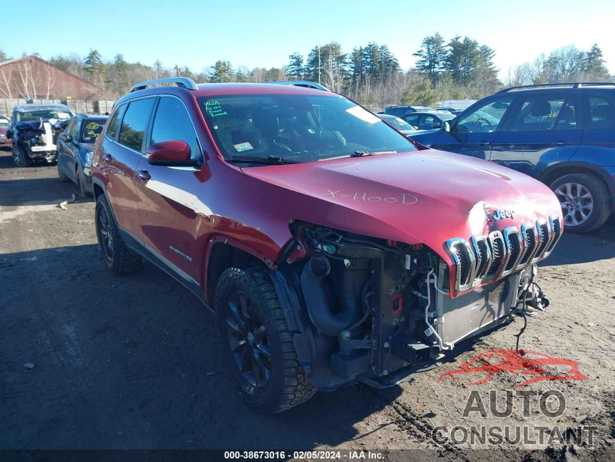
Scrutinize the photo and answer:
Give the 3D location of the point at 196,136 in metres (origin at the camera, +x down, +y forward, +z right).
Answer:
(-0.69, 3.39, -0.81)

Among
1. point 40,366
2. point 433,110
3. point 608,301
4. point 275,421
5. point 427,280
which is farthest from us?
point 433,110

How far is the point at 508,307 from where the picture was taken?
2924mm

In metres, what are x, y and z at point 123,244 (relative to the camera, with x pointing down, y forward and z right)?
(0.15, 5.19, -2.07)

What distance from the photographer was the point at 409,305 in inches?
98.0

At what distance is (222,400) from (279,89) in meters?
2.64

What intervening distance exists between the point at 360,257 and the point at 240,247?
0.84m

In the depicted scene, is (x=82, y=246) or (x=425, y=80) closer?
(x=82, y=246)

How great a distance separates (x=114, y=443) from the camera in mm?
2727

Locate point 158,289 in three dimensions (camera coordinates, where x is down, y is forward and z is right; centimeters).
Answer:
(64, 506, -163)

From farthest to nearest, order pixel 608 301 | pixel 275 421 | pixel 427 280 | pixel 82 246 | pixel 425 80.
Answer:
pixel 425 80, pixel 82 246, pixel 608 301, pixel 275 421, pixel 427 280

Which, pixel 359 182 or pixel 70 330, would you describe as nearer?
pixel 359 182

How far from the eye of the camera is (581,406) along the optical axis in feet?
9.57

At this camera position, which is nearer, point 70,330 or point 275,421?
point 275,421

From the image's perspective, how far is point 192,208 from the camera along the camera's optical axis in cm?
328

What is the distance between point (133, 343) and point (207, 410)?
1.22 m

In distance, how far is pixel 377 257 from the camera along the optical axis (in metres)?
2.35

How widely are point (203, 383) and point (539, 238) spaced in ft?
7.93

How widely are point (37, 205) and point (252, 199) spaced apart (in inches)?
336

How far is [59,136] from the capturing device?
11.6 metres

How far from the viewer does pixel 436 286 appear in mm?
2352

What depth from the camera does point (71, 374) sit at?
3459 millimetres

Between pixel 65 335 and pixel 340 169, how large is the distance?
2877 millimetres
